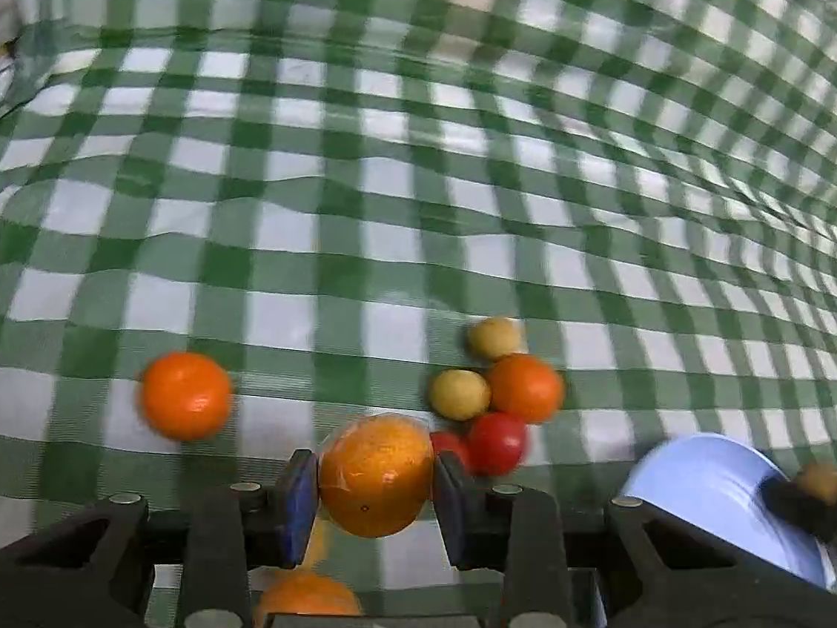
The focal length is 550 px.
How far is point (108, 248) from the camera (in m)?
0.26
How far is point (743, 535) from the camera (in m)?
0.27
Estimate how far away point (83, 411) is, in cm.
21.7
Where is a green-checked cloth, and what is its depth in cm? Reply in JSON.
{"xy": [325, 104], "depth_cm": 37.9}
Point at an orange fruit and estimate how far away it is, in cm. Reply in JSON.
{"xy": [185, 392], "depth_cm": 21.5}
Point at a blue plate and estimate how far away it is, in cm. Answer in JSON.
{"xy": [704, 479], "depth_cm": 28.5}
